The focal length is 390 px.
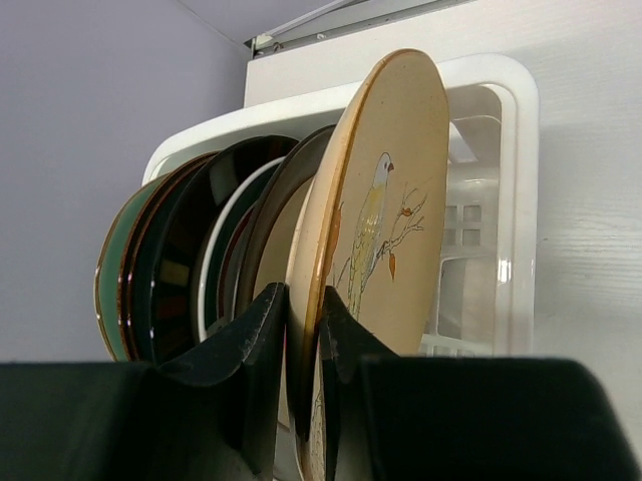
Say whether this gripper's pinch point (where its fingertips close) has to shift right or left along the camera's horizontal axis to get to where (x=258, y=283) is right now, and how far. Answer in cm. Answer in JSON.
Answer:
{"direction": "left", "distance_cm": 2.2}

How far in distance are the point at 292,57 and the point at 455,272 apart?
1.023 feet

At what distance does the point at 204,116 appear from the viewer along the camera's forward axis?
50.3 cm

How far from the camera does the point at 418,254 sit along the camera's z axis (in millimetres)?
245

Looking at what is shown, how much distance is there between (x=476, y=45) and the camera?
0.341m

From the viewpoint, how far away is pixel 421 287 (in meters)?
0.261

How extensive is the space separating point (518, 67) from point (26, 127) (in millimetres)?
387

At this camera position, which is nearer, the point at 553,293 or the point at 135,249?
the point at 135,249

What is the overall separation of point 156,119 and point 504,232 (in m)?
0.403

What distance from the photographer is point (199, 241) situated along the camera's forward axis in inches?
9.00

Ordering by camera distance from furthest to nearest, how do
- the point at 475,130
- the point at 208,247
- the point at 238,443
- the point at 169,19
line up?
the point at 169,19
the point at 475,130
the point at 208,247
the point at 238,443

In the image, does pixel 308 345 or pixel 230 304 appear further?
pixel 230 304

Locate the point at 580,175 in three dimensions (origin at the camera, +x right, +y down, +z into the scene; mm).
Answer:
(198, -53, 291)

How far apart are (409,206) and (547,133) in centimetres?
16.9

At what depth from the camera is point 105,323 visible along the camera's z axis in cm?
26.2

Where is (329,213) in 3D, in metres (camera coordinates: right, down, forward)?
(0.004, -0.010, 0.122)

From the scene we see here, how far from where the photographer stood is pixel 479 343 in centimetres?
31.5

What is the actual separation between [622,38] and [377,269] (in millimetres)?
266

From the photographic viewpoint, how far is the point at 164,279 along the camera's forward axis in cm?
21.1

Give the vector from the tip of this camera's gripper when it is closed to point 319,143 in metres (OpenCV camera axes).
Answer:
(0.007, -0.071, 0.056)

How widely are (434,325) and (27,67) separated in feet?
1.377

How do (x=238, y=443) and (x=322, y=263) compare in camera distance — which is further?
(x=322, y=263)

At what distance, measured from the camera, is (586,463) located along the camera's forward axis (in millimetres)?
28

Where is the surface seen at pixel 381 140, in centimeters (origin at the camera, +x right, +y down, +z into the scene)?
(2.8, -4.6, 16.9)

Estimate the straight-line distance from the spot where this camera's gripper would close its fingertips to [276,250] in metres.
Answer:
0.044

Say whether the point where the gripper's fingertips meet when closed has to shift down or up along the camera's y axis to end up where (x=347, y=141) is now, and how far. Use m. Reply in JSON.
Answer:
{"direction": "up", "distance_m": 0.053}

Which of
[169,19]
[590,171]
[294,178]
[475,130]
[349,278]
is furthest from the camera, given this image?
[169,19]
